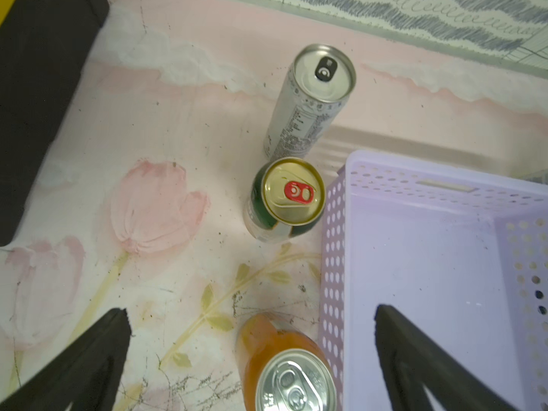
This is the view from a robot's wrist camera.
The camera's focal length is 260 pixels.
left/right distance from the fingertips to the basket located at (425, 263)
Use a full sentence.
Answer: Lining my fingers up with the basket located at (425, 263) takes a sideways move of 21.6 centimetres right.
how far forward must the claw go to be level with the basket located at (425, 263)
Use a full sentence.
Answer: In the pointing direction, the distance still to close between the jaws and the basket located at (425, 263) is 17.8 centimetres.
